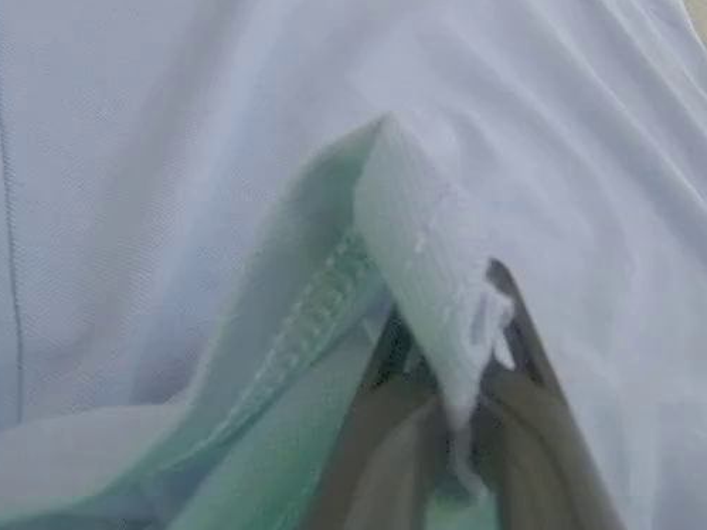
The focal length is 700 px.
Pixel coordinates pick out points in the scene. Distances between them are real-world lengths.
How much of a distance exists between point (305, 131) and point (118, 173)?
0.198 ft

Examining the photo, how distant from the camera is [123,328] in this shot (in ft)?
0.60

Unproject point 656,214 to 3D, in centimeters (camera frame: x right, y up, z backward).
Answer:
(13.6, 2.3, -29.7)

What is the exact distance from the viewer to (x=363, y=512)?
6.7 centimetres

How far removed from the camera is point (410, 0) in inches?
10.96

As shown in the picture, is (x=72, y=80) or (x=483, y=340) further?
(x=72, y=80)

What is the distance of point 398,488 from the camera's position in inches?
2.75

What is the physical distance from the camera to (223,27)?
9.05 inches

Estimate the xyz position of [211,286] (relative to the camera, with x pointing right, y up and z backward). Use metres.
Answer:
(-0.038, -0.005, -0.194)

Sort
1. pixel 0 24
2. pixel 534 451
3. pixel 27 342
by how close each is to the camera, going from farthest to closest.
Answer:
1. pixel 0 24
2. pixel 27 342
3. pixel 534 451

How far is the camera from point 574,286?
253 millimetres

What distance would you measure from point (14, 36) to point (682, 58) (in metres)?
0.36

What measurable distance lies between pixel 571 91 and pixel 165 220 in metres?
0.19

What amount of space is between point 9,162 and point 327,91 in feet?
0.34

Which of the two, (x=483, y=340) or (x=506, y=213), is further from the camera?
(x=506, y=213)

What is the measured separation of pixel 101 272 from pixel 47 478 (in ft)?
0.19

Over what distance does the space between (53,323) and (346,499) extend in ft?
0.42

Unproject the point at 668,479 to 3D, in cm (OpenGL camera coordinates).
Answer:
(11.4, -7.8, -24.2)

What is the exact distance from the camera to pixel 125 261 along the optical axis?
189mm

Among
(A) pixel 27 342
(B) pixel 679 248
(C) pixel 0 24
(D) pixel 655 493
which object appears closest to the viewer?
(A) pixel 27 342

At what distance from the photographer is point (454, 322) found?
74 mm

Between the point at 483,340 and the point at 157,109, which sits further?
the point at 157,109

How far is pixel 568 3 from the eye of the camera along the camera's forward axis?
1.102 ft
